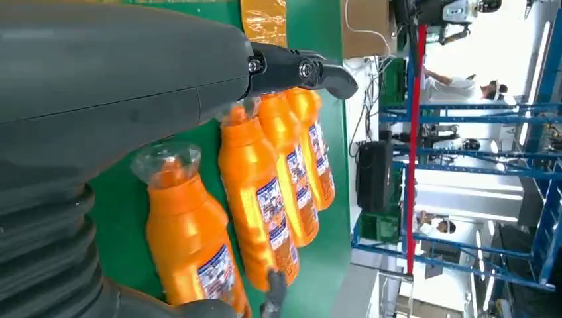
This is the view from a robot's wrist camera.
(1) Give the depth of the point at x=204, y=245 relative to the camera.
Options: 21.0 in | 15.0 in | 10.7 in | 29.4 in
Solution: 10.7 in
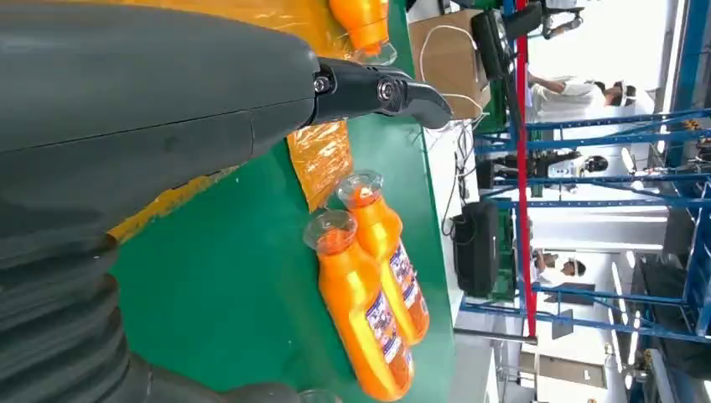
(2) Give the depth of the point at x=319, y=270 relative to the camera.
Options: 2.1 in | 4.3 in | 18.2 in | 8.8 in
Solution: 18.2 in
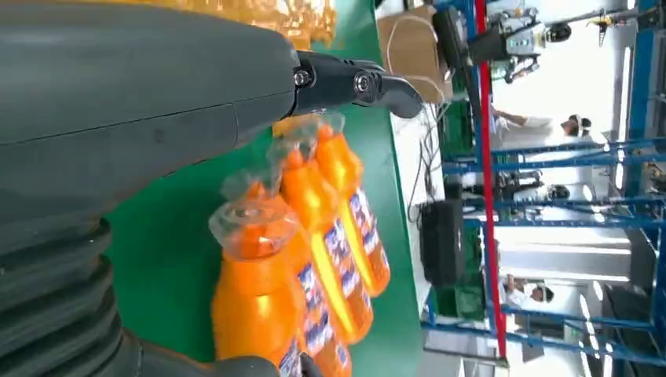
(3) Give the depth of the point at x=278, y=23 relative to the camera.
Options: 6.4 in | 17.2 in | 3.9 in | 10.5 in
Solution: 17.2 in
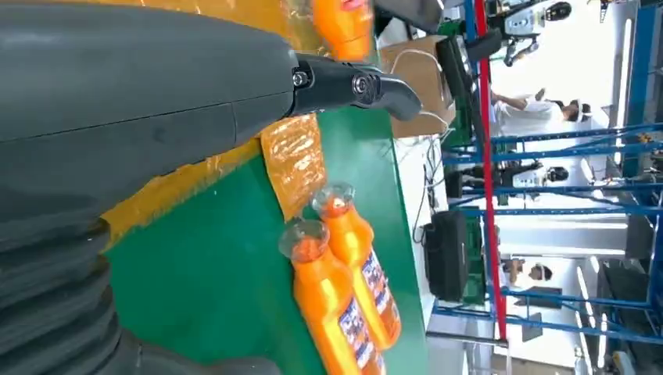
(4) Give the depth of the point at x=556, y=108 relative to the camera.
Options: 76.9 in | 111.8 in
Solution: 111.8 in
